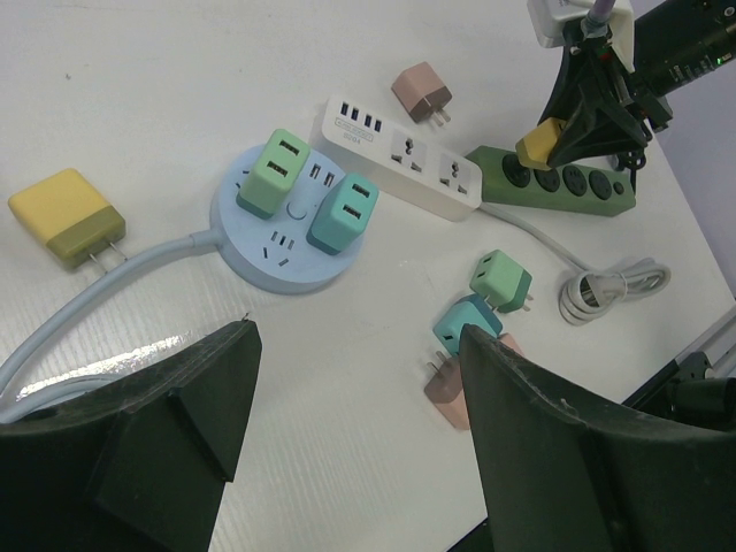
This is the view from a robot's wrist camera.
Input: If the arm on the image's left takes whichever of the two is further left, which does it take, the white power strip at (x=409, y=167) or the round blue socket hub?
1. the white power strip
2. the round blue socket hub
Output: 2
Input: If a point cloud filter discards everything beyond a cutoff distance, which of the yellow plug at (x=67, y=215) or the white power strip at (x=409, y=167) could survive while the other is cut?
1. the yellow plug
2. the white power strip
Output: 1
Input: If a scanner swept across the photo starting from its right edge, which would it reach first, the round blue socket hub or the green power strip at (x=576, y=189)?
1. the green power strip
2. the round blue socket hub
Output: 1
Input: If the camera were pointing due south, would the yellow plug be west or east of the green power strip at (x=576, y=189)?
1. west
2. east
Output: 2
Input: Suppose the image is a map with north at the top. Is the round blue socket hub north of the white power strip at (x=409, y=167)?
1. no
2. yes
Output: 1
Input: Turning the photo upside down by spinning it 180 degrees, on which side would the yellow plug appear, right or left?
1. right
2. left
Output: 1
